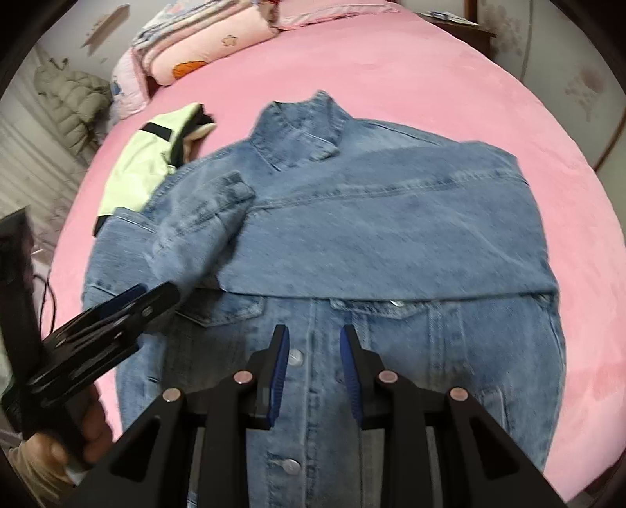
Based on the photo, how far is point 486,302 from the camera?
175mm

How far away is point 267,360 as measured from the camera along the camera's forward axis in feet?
0.303

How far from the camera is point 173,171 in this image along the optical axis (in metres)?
0.332

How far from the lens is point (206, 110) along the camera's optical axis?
1.547 ft

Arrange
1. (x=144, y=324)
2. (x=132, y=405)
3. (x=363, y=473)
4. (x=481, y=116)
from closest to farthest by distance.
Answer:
(x=144, y=324) < (x=363, y=473) < (x=132, y=405) < (x=481, y=116)

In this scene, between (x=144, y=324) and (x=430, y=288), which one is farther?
(x=430, y=288)

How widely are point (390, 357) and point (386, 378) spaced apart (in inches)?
4.89

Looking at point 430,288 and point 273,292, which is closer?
point 430,288

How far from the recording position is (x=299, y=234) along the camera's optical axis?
259mm

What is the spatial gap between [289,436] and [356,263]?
17.6 cm

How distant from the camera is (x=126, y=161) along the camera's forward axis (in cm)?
39.7

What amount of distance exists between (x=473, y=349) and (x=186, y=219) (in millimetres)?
320

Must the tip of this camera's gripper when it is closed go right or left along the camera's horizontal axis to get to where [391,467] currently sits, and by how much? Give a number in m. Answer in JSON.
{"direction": "right", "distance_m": 0.018}

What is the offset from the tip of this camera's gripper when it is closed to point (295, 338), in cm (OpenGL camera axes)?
(-1.8, -2.8, -8.9)

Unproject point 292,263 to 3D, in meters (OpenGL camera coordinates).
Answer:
(-0.023, 0.007, -0.249)

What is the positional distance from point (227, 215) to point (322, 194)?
114mm

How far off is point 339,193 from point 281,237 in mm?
84

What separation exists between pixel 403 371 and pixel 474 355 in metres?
0.067

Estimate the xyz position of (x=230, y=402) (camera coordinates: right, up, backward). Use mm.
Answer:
(-27, -43, -66)

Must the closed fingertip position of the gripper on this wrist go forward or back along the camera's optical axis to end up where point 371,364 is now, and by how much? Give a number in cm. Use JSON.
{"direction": "back", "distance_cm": 4.0}

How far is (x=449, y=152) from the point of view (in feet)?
0.817

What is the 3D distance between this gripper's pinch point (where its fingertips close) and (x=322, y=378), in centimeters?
8.9

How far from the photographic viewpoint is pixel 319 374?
0.198 m

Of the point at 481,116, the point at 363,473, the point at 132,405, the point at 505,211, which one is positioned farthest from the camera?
the point at 481,116

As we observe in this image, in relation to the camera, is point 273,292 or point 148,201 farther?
point 148,201

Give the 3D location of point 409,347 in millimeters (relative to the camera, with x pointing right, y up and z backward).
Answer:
(82, -68, -188)

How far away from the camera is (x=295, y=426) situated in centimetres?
18.0
